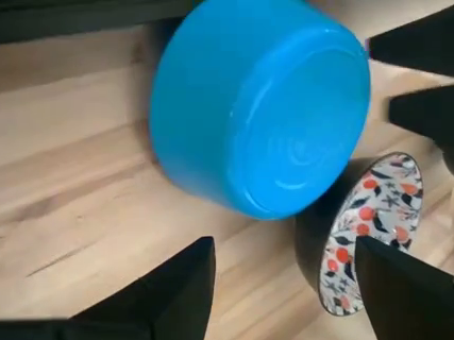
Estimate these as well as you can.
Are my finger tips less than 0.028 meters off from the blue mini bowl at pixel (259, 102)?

nope

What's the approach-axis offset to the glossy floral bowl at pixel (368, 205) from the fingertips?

The glossy floral bowl at pixel (368, 205) is 15.8 centimeters ahead.

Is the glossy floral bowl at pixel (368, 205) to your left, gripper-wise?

nope

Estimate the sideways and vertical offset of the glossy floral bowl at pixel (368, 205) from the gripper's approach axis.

The alignment correction needed for the glossy floral bowl at pixel (368, 205) in the gripper's own frame is 7.8 centimeters right and 4.6 centimeters down.

